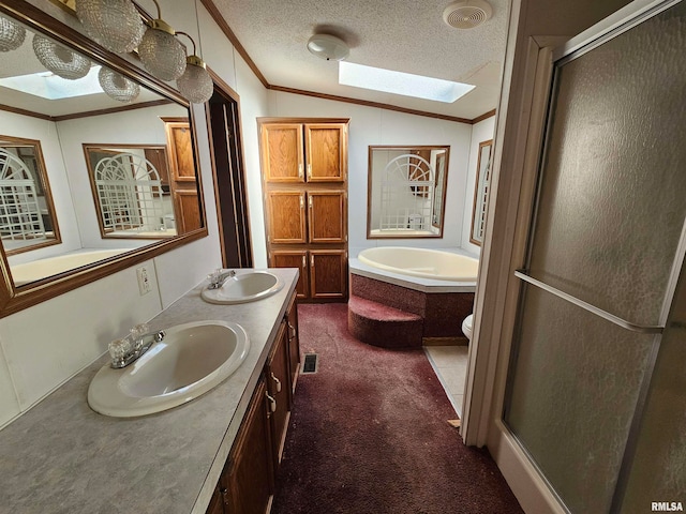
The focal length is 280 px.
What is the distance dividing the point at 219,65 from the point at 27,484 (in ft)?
7.12

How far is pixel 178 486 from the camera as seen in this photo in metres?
0.53

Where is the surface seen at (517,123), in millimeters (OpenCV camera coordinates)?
(708, -542, 1150)

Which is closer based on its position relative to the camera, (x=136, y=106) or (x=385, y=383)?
(x=136, y=106)

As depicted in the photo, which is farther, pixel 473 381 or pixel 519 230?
pixel 473 381

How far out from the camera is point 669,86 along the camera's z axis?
0.73 metres

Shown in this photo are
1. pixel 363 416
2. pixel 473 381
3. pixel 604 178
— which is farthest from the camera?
pixel 363 416

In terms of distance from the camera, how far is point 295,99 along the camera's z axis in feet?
11.0

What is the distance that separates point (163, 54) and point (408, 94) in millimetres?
2522

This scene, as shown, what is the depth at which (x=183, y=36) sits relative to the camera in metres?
1.44

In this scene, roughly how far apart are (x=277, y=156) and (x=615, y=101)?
2.70m

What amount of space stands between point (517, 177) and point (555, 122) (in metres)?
0.22

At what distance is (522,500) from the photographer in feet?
4.12

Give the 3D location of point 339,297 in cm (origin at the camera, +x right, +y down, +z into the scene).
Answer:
(-5, 48, 341)

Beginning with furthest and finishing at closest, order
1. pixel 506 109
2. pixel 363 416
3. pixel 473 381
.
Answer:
pixel 363 416, pixel 473 381, pixel 506 109

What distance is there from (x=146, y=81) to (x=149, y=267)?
30.0 inches

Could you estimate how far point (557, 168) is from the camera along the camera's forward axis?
1.08 m

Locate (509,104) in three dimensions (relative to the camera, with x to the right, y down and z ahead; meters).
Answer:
(0.67, -0.61, 1.13)

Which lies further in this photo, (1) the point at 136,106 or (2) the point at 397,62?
(2) the point at 397,62

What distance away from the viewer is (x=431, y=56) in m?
2.07

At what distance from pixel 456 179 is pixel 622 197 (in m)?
2.93

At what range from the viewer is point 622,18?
2.67ft

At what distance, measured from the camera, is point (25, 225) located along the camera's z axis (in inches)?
29.0
